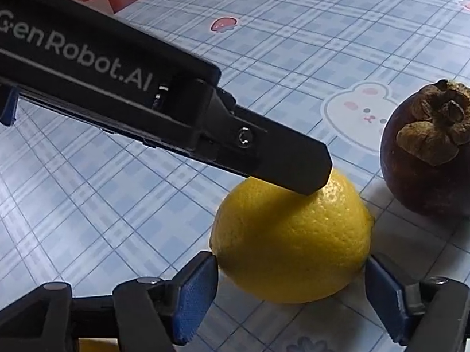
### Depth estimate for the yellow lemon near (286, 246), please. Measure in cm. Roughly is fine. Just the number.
13

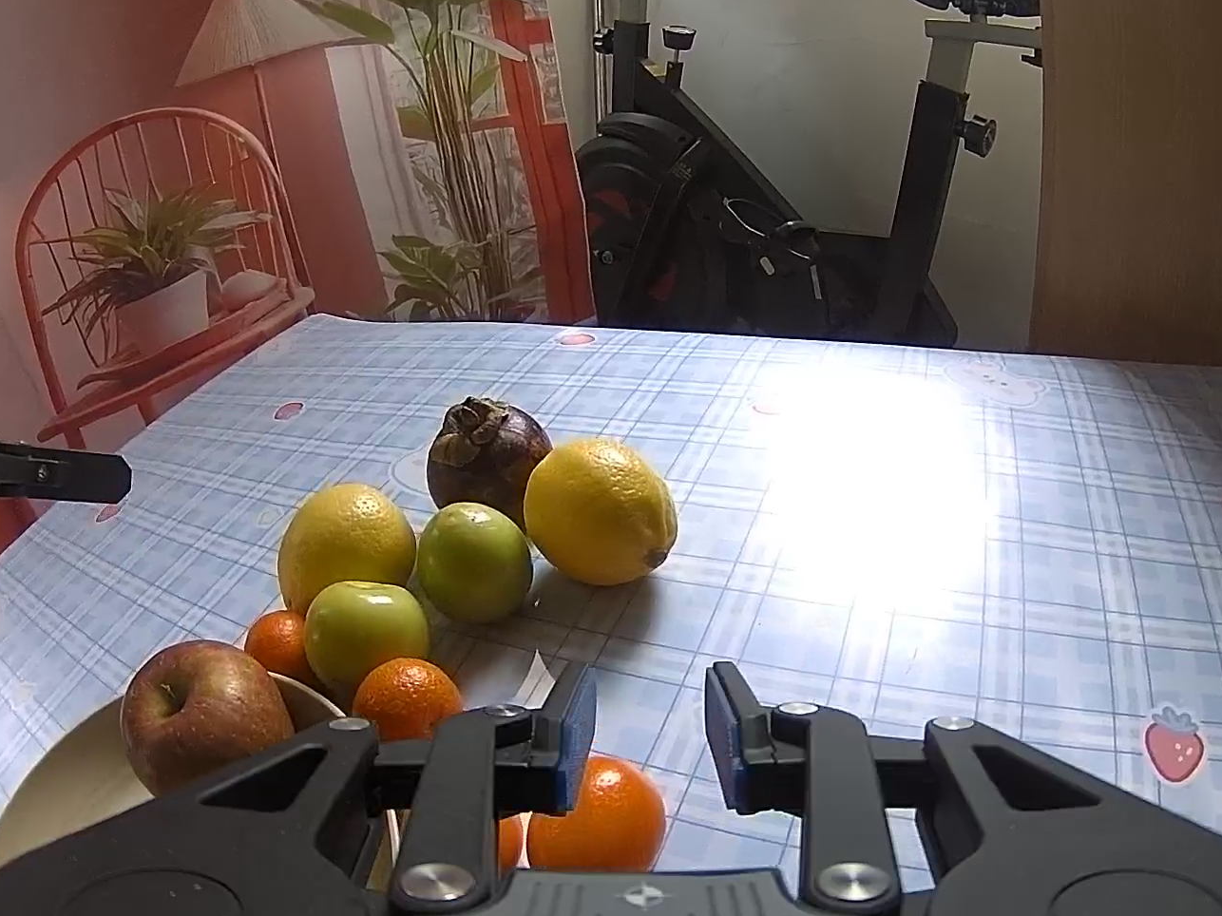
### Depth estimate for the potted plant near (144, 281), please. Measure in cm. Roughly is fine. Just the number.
76

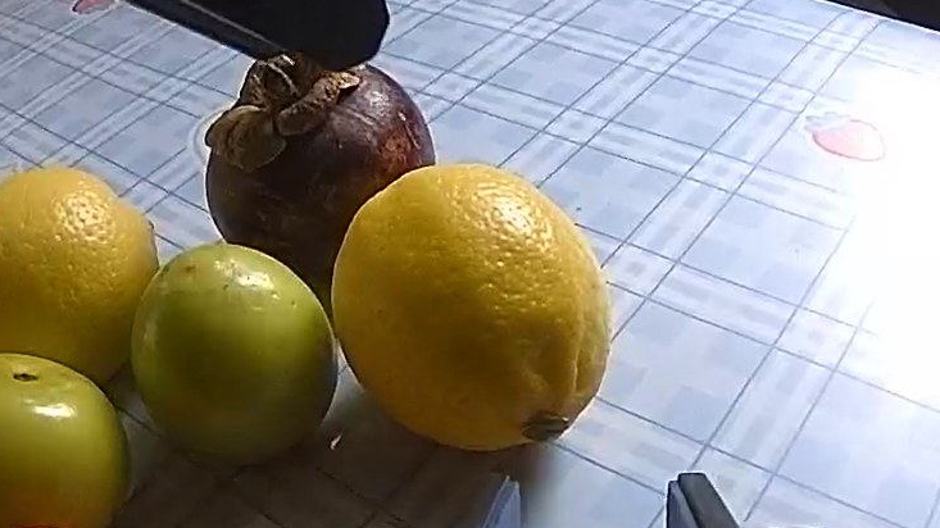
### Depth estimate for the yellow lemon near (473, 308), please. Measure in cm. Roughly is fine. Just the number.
18

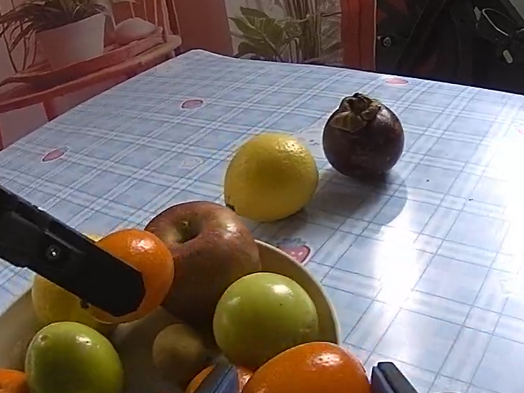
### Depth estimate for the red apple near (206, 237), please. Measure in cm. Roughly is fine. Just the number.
25

